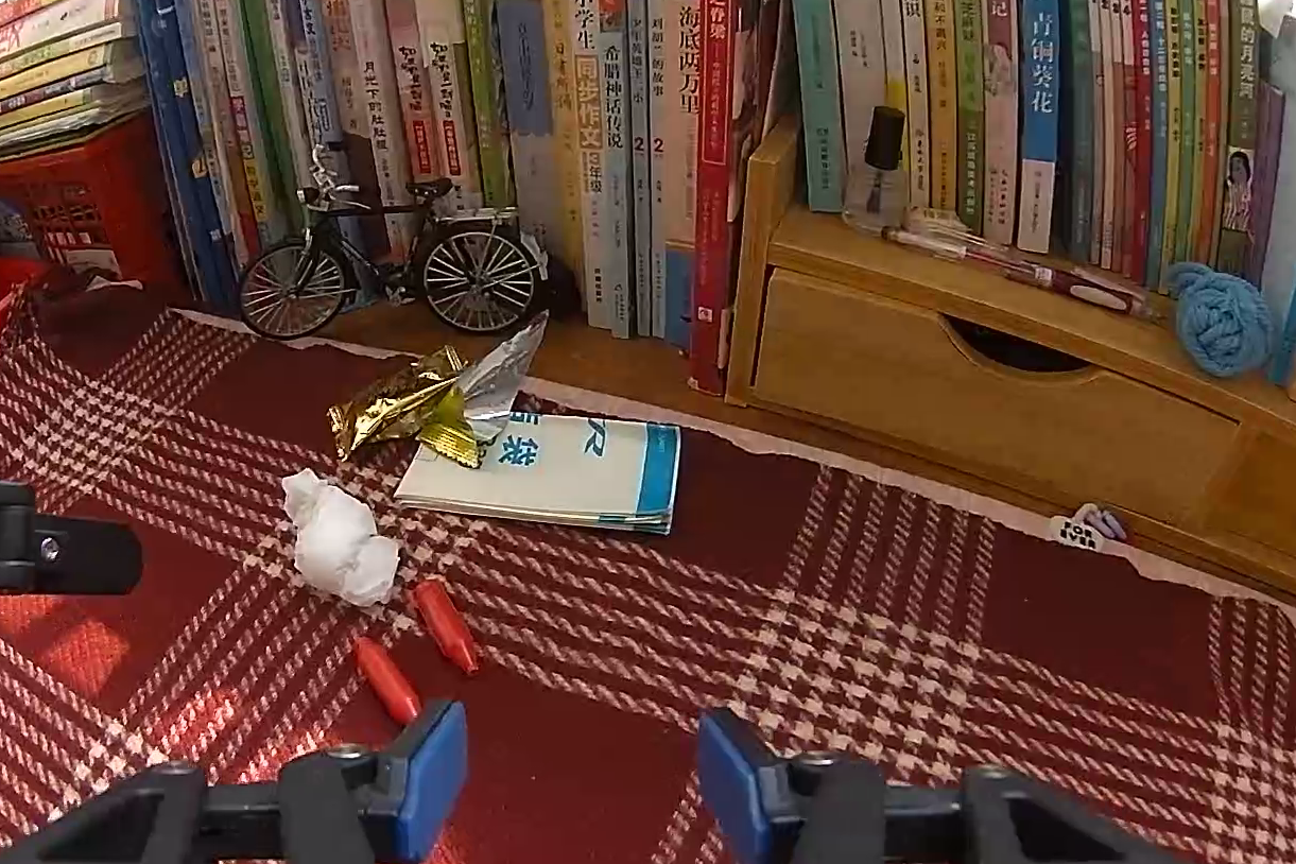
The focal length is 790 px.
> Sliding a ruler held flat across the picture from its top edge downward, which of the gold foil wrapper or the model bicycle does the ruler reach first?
the model bicycle
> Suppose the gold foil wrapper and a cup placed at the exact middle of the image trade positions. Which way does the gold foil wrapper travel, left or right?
right
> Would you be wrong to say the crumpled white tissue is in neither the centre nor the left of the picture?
yes
